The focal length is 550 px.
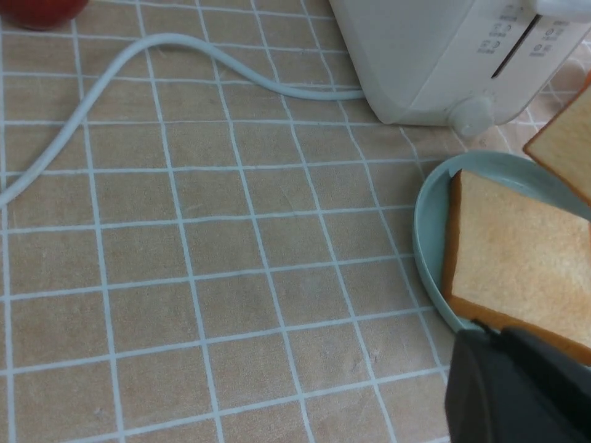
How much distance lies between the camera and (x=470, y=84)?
0.402 meters

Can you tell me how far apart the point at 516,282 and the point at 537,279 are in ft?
0.059

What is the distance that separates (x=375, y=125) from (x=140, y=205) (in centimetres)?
20.2

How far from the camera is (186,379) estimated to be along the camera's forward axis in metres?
0.288

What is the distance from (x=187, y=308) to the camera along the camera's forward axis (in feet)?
1.012

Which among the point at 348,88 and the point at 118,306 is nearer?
the point at 118,306

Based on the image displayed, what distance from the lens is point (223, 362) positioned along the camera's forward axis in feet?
0.989

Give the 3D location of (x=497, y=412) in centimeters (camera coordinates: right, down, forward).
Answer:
(3.1, 3.0, 8.8)

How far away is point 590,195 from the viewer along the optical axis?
0.354 meters

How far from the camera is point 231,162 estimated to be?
0.373 meters

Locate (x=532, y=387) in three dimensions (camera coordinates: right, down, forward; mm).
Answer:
(40, 28, 95)

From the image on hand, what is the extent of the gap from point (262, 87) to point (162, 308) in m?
0.196

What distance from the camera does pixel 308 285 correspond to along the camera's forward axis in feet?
1.141

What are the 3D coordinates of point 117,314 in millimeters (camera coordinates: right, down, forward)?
(-94, 49, 291)

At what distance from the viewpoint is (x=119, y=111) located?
1.180ft

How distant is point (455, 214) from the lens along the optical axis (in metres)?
0.387

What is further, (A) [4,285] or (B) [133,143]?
(B) [133,143]

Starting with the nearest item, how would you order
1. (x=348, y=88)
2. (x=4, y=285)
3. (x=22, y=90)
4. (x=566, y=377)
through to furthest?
(x=566, y=377) → (x=4, y=285) → (x=22, y=90) → (x=348, y=88)

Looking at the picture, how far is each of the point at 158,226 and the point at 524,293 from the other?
0.236 meters

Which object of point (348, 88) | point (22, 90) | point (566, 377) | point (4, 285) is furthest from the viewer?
point (348, 88)

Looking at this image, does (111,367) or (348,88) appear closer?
(111,367)

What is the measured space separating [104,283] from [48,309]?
0.031 metres
